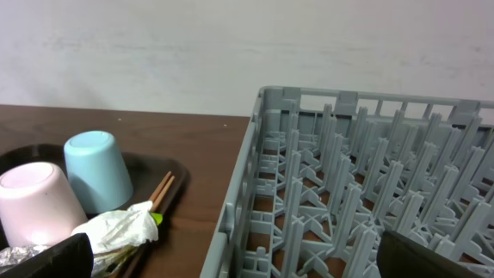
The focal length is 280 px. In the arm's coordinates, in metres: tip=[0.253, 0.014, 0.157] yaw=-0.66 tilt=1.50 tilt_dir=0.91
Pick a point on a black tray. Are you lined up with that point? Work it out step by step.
Black tray: pixel (149, 168)
Spot straight below the gripper: below the picture
Offset right in the picture ≈ -0.137 m
Offset up in the picture ≈ 0.297 m
Picture right, in the arm's axes = (cos(yaw), sin(yaw)) = (cos(-0.66), sin(-0.66)) = (0.790, -0.613)
Picture up, in the arm's axes = (-sin(yaw), cos(yaw)) = (0.613, 0.790)
Move = offset right × picture right + offset up × picture up = -0.137 × (0.790, -0.613) + 0.297 × (0.613, 0.790) = (0.074, 0.319) m
Goal = tip + move = (0.253, 0.014) + (0.074, 0.319) = (0.327, 0.333) m
Distance to move = √(0.074² + 0.319²) = 0.327 m
Lined up (within 0.02 m)? 0.327 ≥ 0.02, so no
